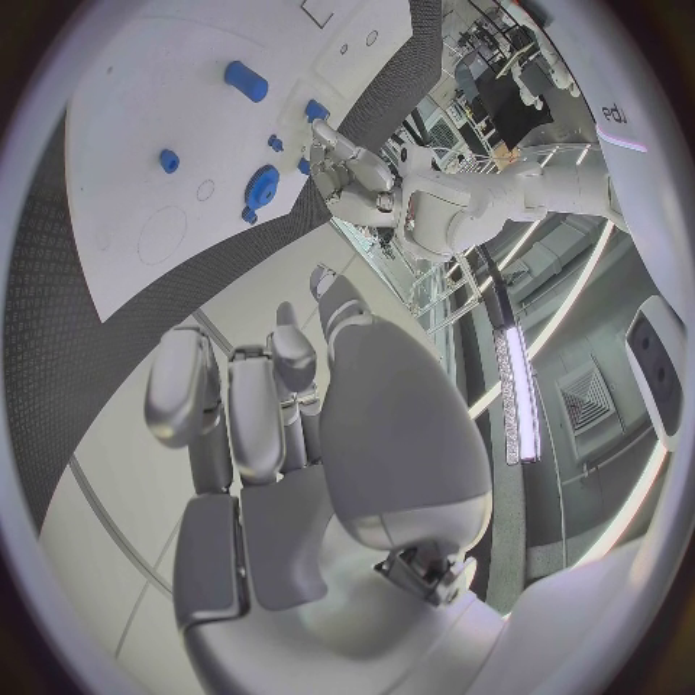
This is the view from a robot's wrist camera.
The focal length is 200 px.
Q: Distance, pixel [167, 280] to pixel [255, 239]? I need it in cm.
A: 21.1 cm
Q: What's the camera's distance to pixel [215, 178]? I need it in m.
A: 0.162 m
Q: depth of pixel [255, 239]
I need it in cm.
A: 37.0 cm
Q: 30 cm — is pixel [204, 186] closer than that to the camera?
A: Yes
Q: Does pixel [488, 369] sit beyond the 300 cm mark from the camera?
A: No
